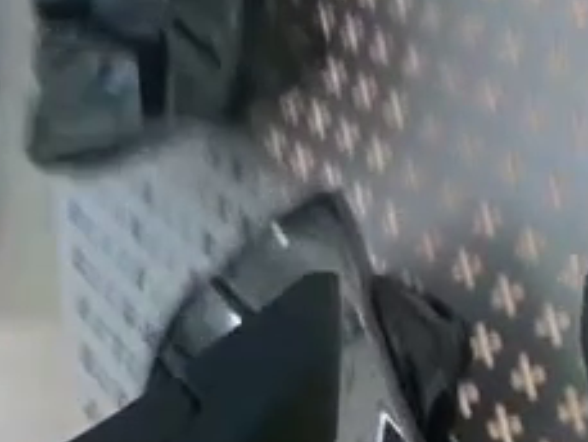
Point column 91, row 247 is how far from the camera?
approximately 275 mm
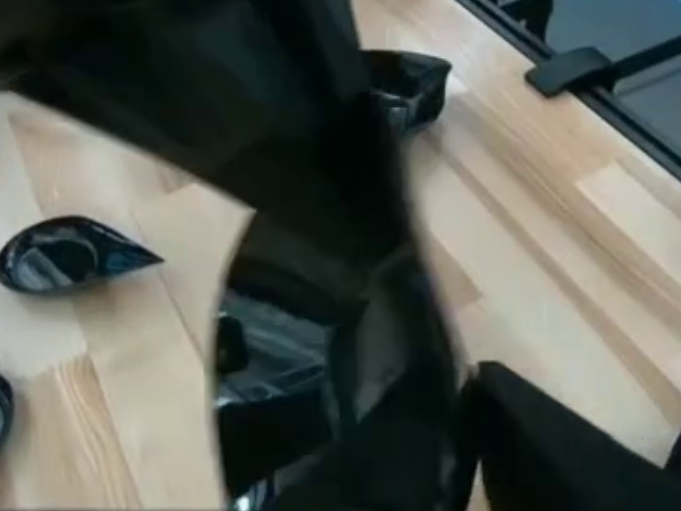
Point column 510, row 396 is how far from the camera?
approximately 86 mm
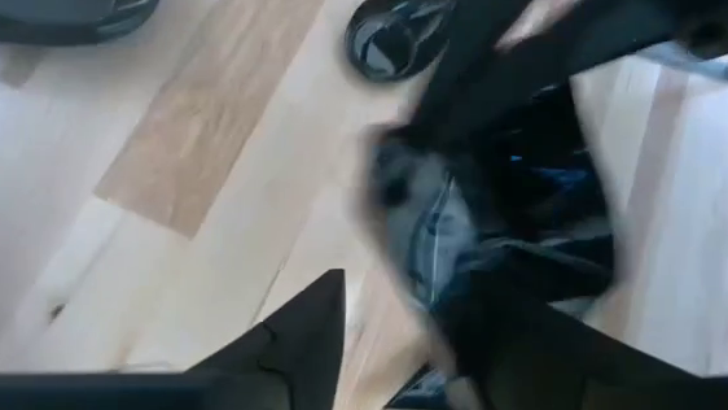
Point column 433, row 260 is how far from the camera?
approximately 108 mm
